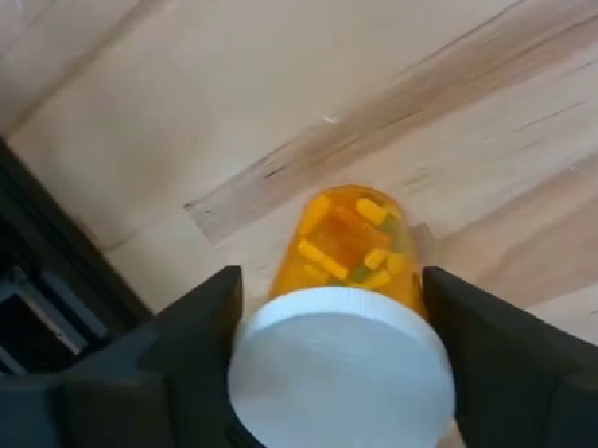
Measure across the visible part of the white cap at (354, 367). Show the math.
True span ≈ 4.0 cm
Opposite edges: (229, 367), (449, 367)
Span in pixels = 449 - 229 = 220 px
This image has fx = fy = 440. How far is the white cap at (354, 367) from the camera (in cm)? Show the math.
Depth = focal length · true span / span in pixels = 440 · 4.0 / 220 = 8.0 cm
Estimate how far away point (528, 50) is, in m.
0.109
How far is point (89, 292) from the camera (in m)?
0.146
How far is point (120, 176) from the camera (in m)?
0.145
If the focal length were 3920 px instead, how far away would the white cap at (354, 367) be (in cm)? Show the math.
Depth = focal length · true span / span in pixels = 3920 · 4.0 / 220 = 71.3 cm
